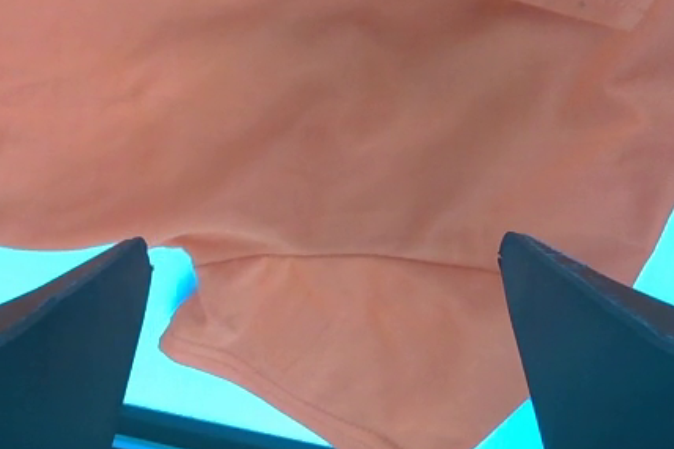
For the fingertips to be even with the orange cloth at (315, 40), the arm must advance 11.5 cm.
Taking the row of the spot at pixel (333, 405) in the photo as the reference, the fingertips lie above it.
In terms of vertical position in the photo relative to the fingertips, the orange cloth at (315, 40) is further up.
